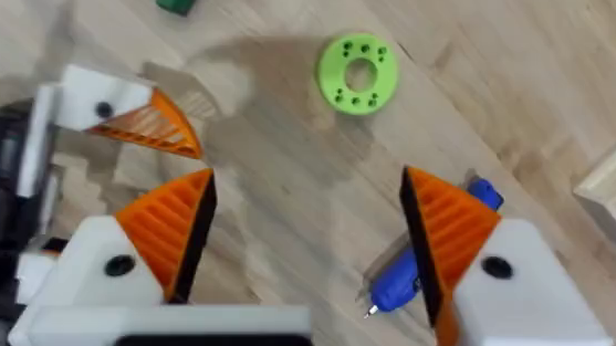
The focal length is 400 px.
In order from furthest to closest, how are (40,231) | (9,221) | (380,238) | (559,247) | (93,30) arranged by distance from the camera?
(559,247)
(380,238)
(93,30)
(40,231)
(9,221)

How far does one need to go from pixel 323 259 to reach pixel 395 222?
10.1 cm

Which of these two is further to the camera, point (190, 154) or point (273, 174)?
point (273, 174)

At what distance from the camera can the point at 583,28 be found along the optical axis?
0.486 meters

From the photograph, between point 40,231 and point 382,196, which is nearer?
point 40,231

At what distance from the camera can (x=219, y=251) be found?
0.488m

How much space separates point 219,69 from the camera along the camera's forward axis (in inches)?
16.96

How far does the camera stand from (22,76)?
402mm

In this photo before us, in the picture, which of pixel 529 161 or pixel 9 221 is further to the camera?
pixel 529 161

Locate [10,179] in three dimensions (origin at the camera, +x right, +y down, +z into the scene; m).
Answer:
(-0.182, 0.004, 0.243)

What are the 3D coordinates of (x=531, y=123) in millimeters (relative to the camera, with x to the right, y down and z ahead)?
(278, -62, 508)

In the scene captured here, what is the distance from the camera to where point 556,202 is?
54.5cm

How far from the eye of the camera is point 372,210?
505 mm

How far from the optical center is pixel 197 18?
414mm

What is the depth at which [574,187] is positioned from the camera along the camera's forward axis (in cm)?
54.3

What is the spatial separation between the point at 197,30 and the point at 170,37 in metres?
0.028

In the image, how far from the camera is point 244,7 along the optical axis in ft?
1.372

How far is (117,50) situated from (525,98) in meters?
0.473

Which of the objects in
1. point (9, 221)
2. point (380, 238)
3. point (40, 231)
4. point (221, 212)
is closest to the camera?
point (9, 221)

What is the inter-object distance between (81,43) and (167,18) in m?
0.091

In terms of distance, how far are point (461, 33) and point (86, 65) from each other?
393 mm

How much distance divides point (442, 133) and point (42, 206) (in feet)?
1.362

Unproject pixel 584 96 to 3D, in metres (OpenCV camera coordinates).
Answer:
(0.345, -0.096, 0.510)
